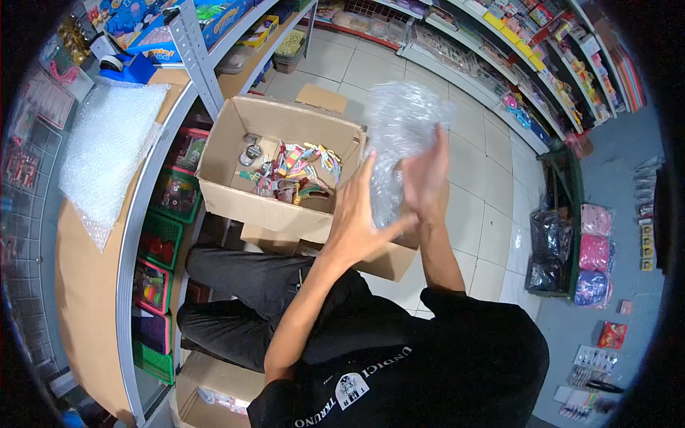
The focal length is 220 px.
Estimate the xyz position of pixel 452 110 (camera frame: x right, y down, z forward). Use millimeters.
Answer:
(183, -167, 278)

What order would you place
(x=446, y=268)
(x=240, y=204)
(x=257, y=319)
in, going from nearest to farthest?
(x=446, y=268) < (x=240, y=204) < (x=257, y=319)

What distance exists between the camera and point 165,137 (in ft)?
0.923

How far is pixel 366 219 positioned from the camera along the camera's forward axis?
0.287m

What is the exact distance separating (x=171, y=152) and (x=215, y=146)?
0.214 meters

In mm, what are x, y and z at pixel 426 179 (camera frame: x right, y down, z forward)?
(131, -55, 295)

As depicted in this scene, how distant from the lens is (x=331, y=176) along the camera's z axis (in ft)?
2.108

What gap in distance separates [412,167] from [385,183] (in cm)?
4.9

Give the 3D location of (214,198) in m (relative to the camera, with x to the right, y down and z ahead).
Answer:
(-0.269, -0.044, 0.438)

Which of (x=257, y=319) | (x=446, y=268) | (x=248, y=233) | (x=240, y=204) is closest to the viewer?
(x=446, y=268)

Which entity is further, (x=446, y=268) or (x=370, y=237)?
(x=446, y=268)

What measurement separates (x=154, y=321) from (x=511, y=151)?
8.089ft

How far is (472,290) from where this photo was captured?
3.935 feet

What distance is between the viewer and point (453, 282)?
13.33 inches

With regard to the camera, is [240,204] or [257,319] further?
[257,319]

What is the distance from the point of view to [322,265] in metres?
0.313

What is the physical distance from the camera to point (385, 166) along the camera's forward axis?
32.3 centimetres

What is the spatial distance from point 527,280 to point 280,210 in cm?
205.9

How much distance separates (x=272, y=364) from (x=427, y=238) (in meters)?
0.332

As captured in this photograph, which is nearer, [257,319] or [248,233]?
[257,319]

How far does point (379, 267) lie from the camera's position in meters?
0.586

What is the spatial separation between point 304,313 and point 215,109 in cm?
48.1

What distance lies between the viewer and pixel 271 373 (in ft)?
0.954
